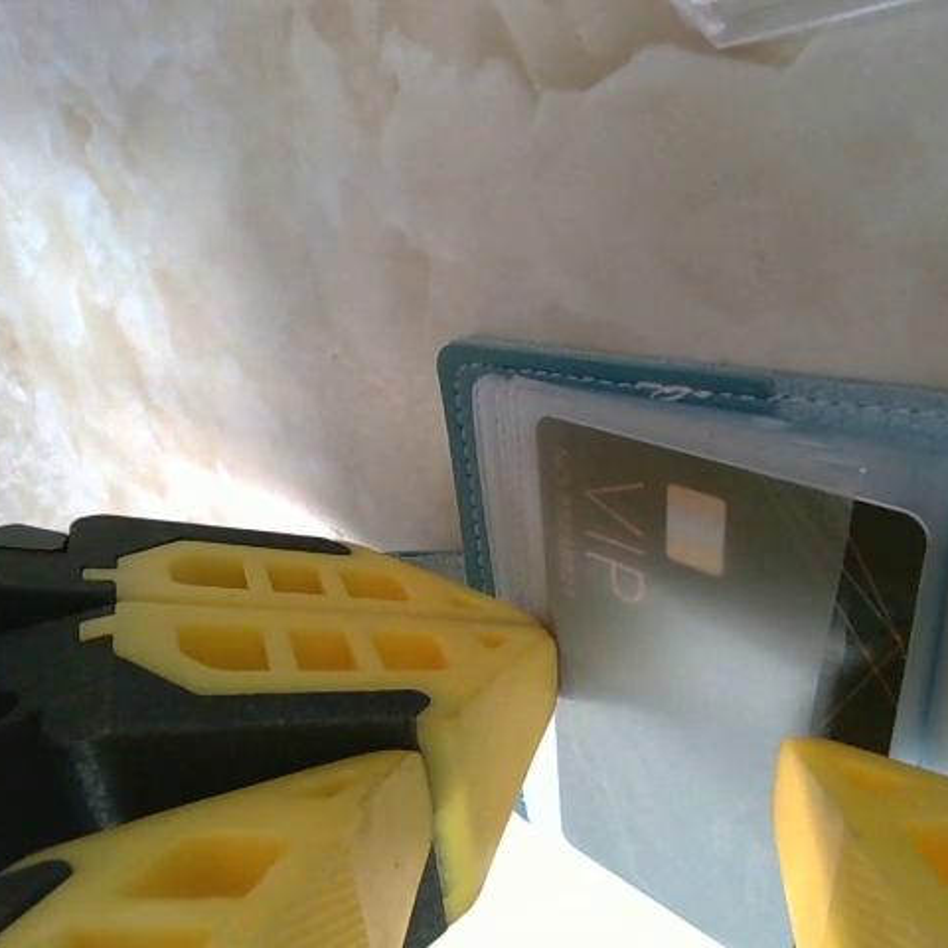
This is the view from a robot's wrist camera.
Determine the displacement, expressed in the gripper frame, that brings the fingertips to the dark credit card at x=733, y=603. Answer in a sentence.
Travel 0.7 inches right, 0.5 inches up and 0.7 inches forward.
